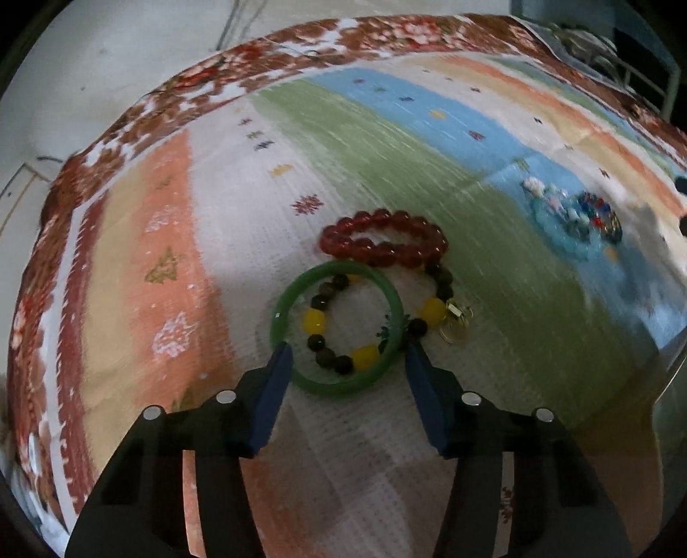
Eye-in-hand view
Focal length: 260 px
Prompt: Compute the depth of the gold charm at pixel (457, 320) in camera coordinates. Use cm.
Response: 13.4 cm

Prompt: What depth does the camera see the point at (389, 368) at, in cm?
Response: 12.6 cm

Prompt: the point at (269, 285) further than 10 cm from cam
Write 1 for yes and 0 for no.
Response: 1

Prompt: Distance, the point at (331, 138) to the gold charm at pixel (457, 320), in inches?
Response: 8.4 in

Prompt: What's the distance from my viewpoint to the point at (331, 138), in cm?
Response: 24.1 cm

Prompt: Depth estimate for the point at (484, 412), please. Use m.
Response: 0.066 m

